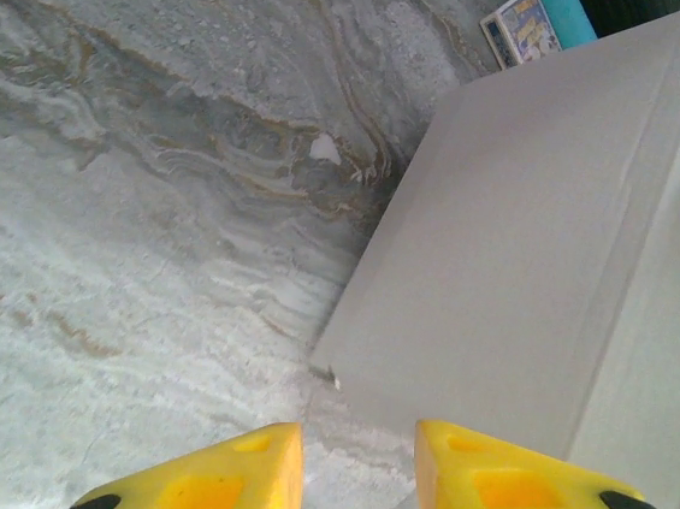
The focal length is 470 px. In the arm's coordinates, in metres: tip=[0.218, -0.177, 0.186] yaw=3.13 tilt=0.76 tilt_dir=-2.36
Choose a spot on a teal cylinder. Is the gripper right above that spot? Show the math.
Teal cylinder: pixel (573, 27)
Spot straight below the gripper: (164, 358)
Gap right in the picture ~ 0.307 m
Gap up in the picture ~ 0.256 m
Picture right, in the arm's axes = (cos(yaw), sin(yaw)) = (cos(3.13), sin(3.13)) = (-1.000, 0.012)
Picture up, in the arm's axes = (-sin(yaw), cos(yaw)) = (-0.012, -1.000)
Move = gap right * picture right + gap up * picture up = 0.307 * (-1.000, 0.012) + 0.256 * (-0.012, -1.000) = (-0.310, -0.252) m
New position = tip + move = (0.218, -0.177) + (-0.310, -0.252) = (-0.092, -0.429) m
Distance to move = sqrt((-0.310)**2 + (-0.252)**2) = 0.400 m
Lined up (within 0.02 m)? 0.400 >= 0.02, so no
